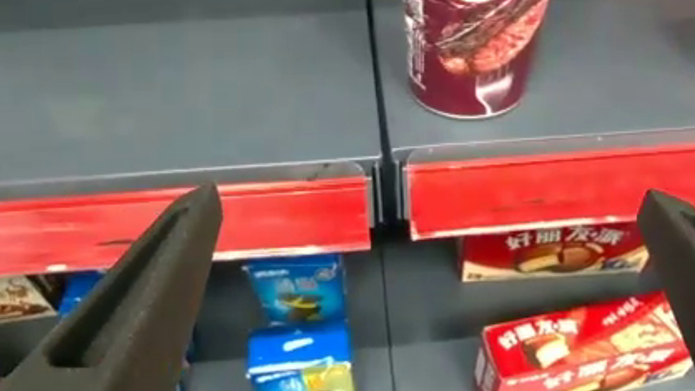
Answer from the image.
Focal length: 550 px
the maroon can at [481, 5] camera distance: 10 inches
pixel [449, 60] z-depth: 11 inches
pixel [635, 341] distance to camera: 18 inches
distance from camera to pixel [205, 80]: 14 inches
